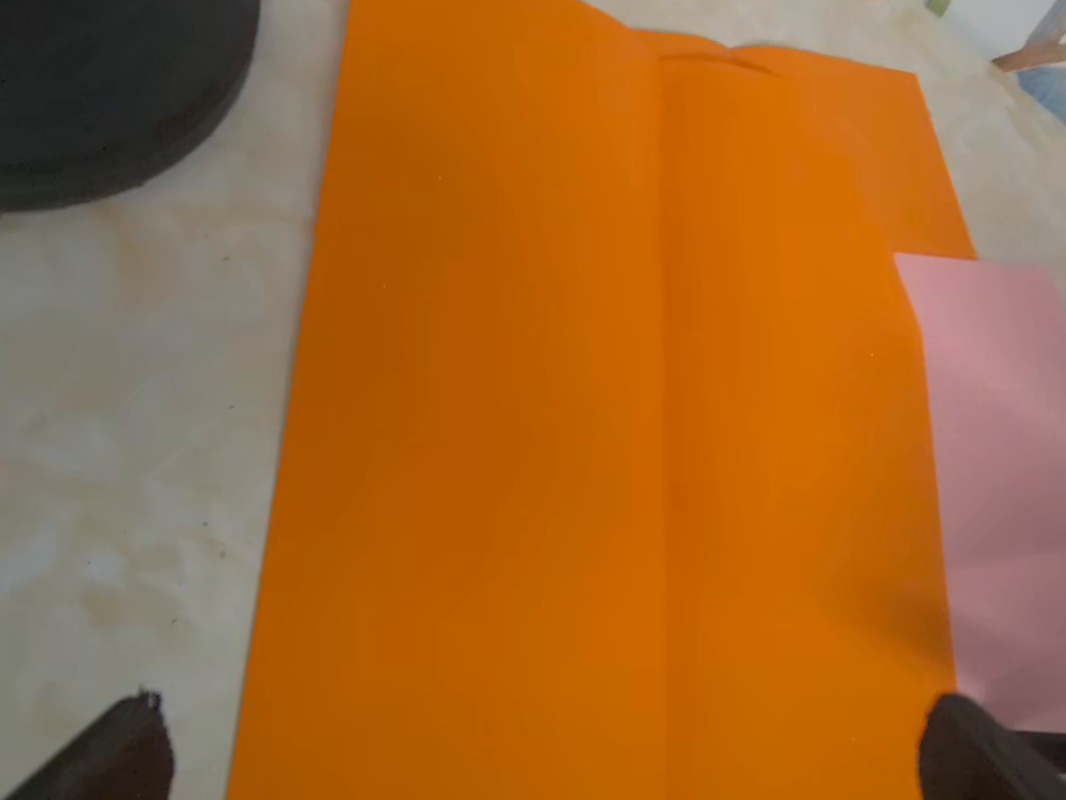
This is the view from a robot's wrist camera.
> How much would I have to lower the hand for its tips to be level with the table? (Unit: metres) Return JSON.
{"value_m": 0.083}
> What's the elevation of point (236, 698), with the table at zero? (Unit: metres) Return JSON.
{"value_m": 0.000}
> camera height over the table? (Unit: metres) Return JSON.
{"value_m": 0.179}
